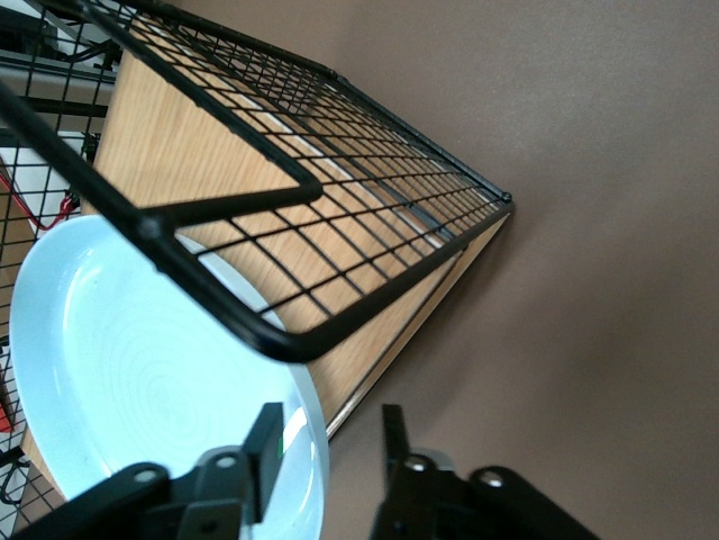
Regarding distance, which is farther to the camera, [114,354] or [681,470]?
[681,470]

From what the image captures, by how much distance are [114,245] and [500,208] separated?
0.19 meters

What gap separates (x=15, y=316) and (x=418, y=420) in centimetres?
26.7

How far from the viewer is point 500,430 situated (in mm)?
313

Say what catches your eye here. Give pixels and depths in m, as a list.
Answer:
- plate [125, 360]: 0.206 m

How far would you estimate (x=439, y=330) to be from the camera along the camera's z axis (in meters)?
0.32

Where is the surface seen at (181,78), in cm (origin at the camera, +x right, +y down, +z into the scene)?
(-4.8, -5.1, 11.4)

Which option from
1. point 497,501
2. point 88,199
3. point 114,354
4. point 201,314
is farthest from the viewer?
point 114,354

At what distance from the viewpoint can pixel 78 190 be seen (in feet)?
0.20

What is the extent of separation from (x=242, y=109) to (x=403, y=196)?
0.195 ft

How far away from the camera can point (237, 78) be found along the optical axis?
160 mm

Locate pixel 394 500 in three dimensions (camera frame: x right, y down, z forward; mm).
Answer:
(7, 51, 97)

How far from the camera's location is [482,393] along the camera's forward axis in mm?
313

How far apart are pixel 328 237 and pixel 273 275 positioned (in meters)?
0.03

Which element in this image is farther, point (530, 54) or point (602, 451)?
point (602, 451)

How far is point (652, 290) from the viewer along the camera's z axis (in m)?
0.25

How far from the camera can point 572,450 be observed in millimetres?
294

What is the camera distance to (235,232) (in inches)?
6.58
